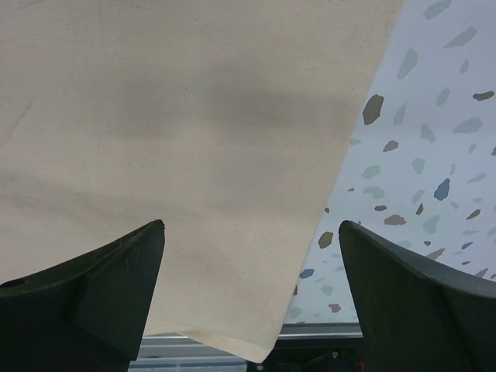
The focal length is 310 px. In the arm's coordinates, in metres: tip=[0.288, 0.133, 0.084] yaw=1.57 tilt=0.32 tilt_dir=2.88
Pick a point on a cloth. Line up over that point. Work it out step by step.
Cloth: pixel (198, 115)
Where the gripper would land: (243, 159)
Error right in the picture ≈ -0.027 m
Error up in the picture ≈ 0.033 m
Picture right, in the arm's axes = (cos(yaw), sin(yaw)) = (cos(1.57), sin(1.57)) = (0.001, 1.000)
Picture up, in the arm's axes = (-sin(yaw), cos(yaw)) = (-1.000, 0.001)
Move = error right · picture right + error up · picture up = -0.027 · (0.001, 1.000) + 0.033 · (-1.000, 0.001) = (-0.033, -0.027) m
Goal = tip + move = (0.288, 0.133) + (-0.033, -0.027) = (0.255, 0.106) m
Length of the move = √((-0.033)² + (-0.027)²) = 0.043 m
Lined up before the move (within 0.02 m)? 0.043 ≥ 0.02, so no
